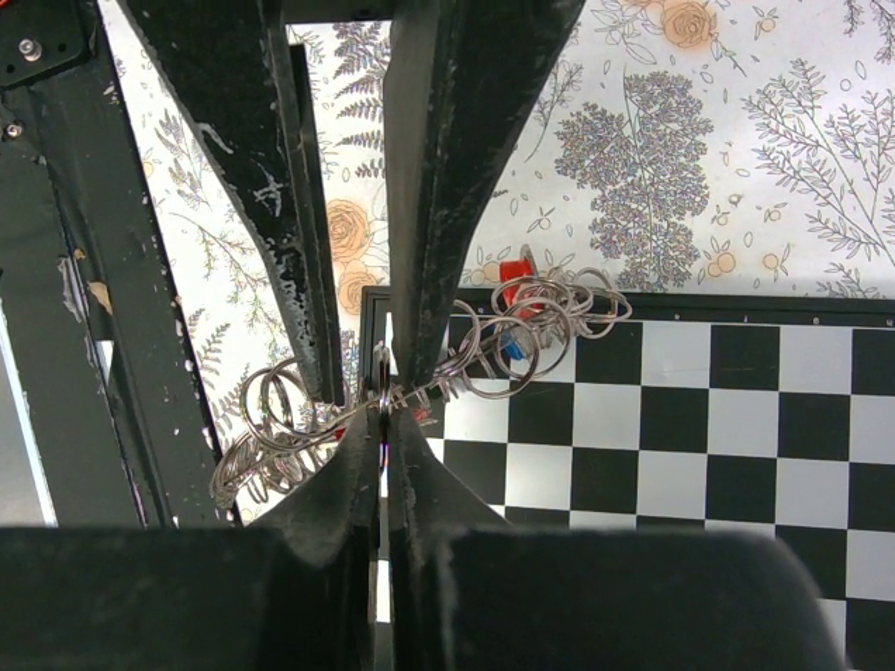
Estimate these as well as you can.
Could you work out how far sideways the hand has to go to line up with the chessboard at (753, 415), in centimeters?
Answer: Best guess: 19.7cm right.
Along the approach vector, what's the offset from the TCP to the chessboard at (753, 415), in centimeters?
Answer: Approximately 9.8cm.
